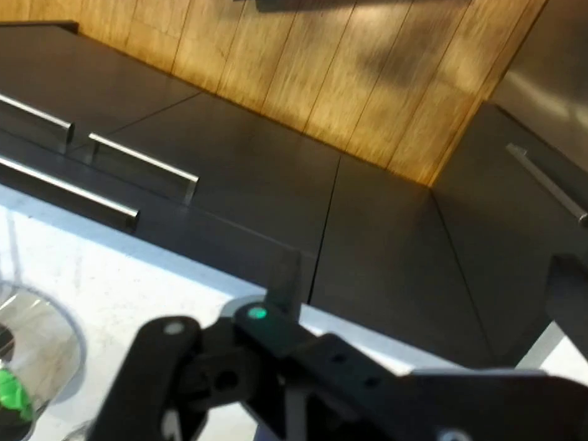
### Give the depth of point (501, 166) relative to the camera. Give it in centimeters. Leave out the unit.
88.0

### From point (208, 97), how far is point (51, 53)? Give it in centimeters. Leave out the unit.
37.2

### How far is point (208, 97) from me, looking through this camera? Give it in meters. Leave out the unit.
1.299

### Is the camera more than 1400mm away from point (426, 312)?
no

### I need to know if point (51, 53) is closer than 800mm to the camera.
no

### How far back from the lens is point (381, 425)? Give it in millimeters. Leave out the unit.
72

